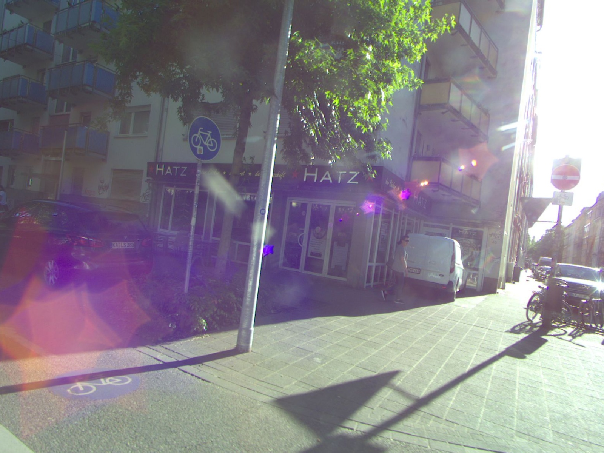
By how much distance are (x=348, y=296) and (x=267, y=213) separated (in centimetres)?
525

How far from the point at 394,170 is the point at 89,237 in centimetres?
920

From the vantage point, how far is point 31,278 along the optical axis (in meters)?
7.42

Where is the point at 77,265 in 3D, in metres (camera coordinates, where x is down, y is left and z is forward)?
(0.65, 3.84, 6.39)

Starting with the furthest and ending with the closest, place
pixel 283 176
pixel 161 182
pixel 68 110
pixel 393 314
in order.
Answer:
pixel 68 110 > pixel 161 182 > pixel 283 176 > pixel 393 314

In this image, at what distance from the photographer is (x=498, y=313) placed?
394 inches

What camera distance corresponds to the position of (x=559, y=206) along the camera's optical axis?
1045 centimetres

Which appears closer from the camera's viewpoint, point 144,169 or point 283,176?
point 283,176

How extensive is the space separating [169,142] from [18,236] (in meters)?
9.22

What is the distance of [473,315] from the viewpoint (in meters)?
9.10

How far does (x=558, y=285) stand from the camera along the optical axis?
830 cm

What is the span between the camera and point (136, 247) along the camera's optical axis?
726 cm

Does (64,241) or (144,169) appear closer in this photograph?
(64,241)

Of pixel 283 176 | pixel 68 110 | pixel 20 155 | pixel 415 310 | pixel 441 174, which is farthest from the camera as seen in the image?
pixel 68 110

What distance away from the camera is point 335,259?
11.9 meters

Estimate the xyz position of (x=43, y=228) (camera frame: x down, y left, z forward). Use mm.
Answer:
(50, 4777, 6924)

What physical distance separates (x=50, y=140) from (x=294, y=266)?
532 inches

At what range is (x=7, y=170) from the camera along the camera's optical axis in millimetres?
23493

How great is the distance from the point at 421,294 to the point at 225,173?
25.1 ft

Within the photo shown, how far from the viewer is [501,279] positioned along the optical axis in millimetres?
17539

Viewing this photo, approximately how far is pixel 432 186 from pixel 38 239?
1148cm

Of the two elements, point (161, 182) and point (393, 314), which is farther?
point (161, 182)

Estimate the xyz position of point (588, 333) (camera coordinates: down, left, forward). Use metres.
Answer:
(2.48, -6.91, 8.84)
